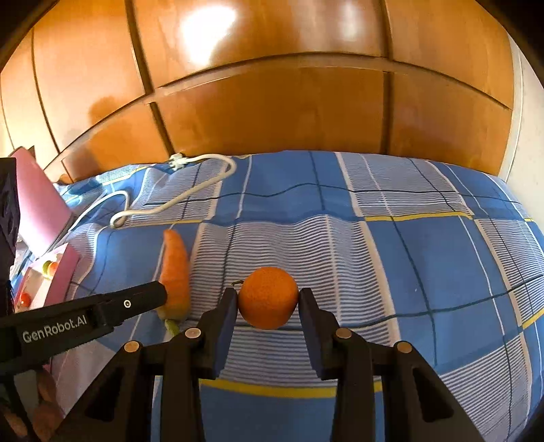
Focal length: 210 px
Question: From where this photo was taken, how far away is the surface at (x=165, y=71)? Round it. Answer in a sentence.
Answer: The depth of the surface at (x=165, y=71) is 9 in.

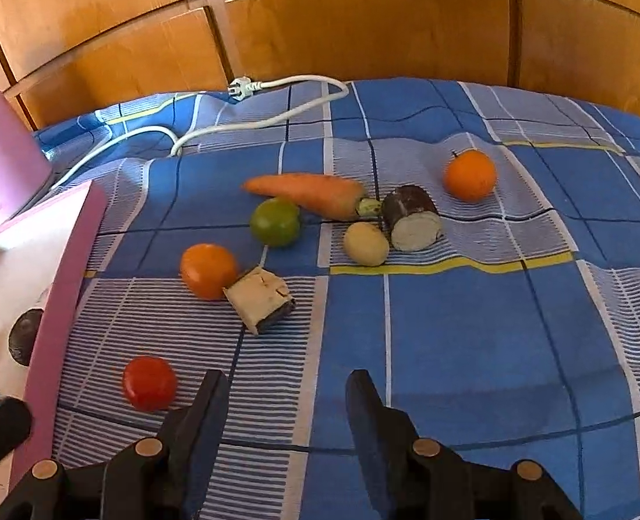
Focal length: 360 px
Question: From where this photo was taken, how far away is the surface at (x=222, y=77)? Round it. Answer in a sentence.
Answer: The depth of the surface at (x=222, y=77) is 17 in.

